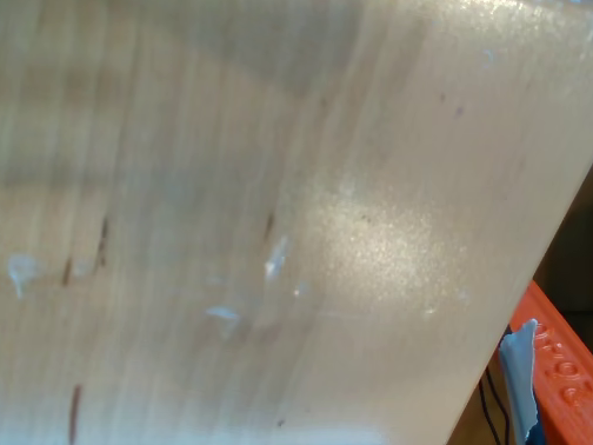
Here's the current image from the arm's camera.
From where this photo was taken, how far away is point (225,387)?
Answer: approximately 12.6 centimetres
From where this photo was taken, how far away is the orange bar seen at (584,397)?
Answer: approximately 22.7 centimetres
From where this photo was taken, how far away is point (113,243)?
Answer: approximately 10.4 centimetres
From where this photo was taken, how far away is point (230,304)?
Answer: approximately 11.6 centimetres
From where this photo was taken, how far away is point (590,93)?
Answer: approximately 11.2 centimetres
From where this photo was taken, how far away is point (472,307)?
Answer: approximately 13.2 centimetres
